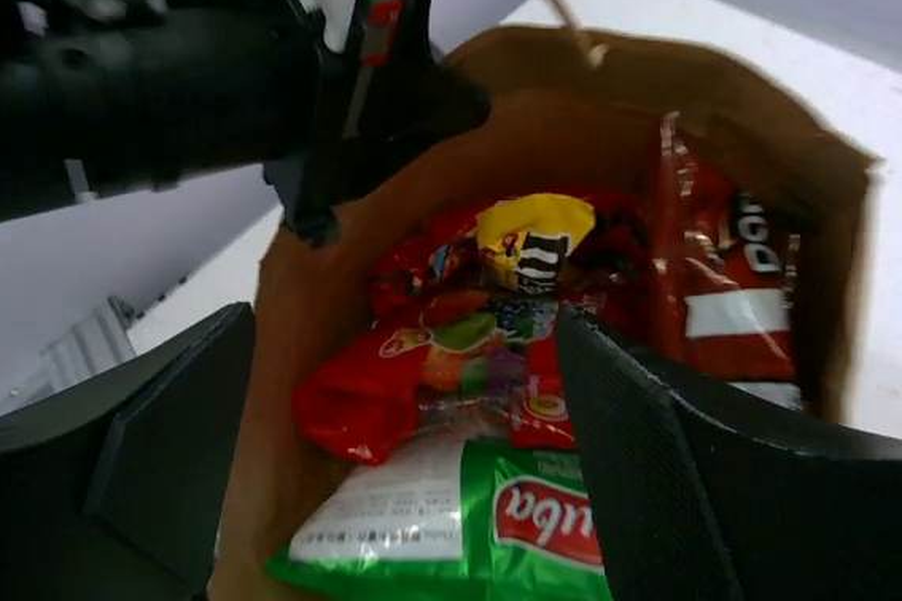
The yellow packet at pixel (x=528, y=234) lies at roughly 29.7 cm from the camera.
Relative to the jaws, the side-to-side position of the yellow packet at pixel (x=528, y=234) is 5.9 cm right.
